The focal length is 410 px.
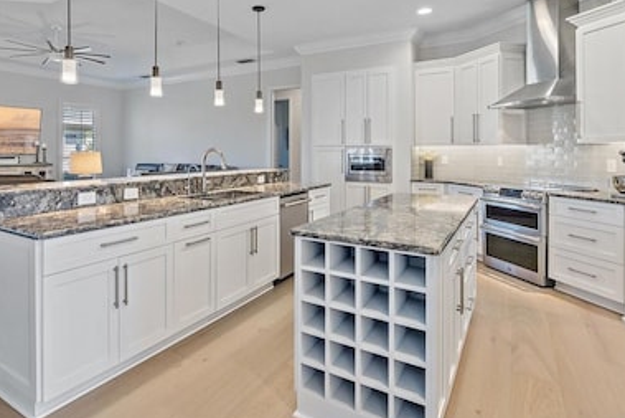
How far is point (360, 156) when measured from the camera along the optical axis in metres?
5.62

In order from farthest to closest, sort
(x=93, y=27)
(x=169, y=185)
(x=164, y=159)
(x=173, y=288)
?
(x=164, y=159) > (x=93, y=27) > (x=169, y=185) > (x=173, y=288)

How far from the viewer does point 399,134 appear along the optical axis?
5.31m

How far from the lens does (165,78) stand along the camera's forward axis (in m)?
7.98

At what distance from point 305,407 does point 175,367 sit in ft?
2.76

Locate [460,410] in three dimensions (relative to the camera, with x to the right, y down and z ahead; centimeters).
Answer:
(69, 94, 216)

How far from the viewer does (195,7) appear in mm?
4013

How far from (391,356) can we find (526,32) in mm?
4072

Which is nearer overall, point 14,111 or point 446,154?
point 446,154

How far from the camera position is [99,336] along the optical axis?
2.09 metres

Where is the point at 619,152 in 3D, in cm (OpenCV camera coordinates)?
(271, -54, 390)

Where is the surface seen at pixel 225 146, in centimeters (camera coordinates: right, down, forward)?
(-174, -125, 766)

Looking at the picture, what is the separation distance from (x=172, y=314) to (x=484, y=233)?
3.30m

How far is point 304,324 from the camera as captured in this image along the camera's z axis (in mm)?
1958

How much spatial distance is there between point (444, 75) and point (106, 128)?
7.11 metres

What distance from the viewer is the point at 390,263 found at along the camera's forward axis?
5.71 ft

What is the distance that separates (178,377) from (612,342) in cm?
274

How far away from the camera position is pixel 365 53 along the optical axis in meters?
5.43

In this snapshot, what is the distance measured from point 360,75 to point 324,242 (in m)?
4.14

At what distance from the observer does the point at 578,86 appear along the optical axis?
3653 millimetres

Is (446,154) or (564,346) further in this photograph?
(446,154)

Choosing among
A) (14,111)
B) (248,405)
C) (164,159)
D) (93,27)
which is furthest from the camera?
(164,159)

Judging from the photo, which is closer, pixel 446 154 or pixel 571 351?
pixel 571 351
